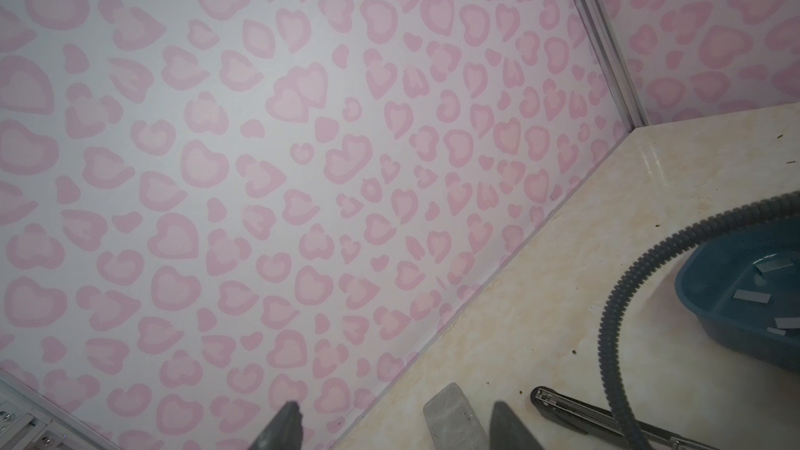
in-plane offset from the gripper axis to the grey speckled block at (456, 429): right by 9.0 centimeters / down by 32.1 centimeters
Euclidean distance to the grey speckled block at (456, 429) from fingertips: 39.5 centimeters
